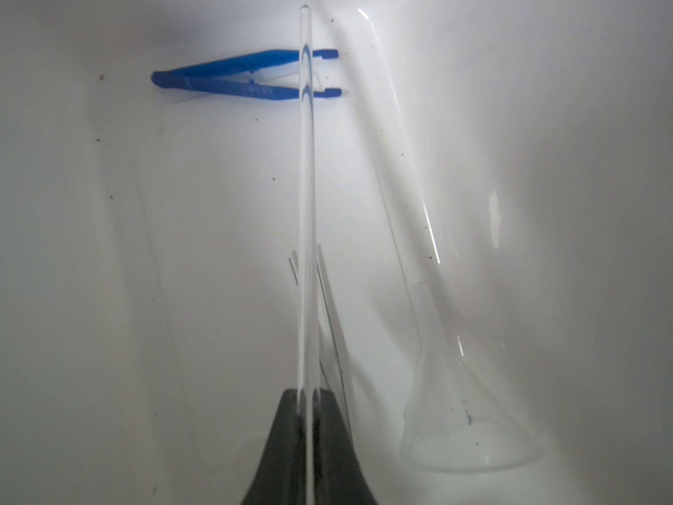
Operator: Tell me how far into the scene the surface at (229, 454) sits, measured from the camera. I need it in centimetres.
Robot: approximately 15.8 cm
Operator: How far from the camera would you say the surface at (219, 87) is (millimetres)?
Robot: approximately 160 mm
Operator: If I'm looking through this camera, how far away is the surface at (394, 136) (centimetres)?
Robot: approximately 17.5 cm
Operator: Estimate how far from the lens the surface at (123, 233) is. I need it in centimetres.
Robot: approximately 15.2 cm
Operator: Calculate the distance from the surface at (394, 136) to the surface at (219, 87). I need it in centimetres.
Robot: approximately 10.8 cm
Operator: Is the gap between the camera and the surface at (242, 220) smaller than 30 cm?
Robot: yes
